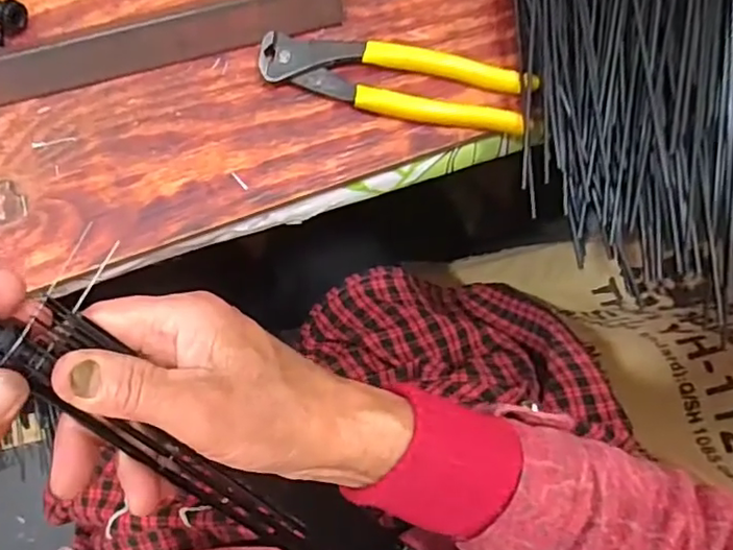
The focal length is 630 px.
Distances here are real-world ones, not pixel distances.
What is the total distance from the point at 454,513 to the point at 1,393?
19.6cm

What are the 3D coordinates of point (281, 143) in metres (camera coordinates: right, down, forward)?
(-0.055, -0.079, 0.388)

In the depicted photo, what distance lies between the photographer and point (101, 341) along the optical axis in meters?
0.244

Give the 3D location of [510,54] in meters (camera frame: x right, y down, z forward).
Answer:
(0.085, -0.134, 0.421)

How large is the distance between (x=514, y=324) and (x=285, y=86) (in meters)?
0.357

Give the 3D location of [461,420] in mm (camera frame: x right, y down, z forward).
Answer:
(38, 63, 272)

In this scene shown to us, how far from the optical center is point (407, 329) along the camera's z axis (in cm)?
57.3

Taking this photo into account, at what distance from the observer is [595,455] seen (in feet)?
0.994

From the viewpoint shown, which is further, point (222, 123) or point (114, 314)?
point (222, 123)

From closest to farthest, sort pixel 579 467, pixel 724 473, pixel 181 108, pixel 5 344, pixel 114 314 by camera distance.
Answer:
1. pixel 5 344
2. pixel 114 314
3. pixel 579 467
4. pixel 181 108
5. pixel 724 473

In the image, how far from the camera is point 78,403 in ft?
0.749

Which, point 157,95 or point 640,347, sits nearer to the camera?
point 157,95

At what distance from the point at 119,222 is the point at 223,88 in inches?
4.12

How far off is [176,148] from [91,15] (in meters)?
0.098

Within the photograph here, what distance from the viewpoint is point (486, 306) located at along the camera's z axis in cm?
68.4

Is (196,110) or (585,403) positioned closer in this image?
(196,110)

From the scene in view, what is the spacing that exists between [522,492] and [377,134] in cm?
22.4

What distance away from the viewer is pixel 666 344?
2.484ft

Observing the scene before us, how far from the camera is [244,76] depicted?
0.391 metres

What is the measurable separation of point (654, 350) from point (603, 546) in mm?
531

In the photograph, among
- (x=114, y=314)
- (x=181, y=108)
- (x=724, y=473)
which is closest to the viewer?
(x=114, y=314)

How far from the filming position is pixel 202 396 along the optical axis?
0.224 metres

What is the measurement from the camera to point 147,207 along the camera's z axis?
0.373 metres
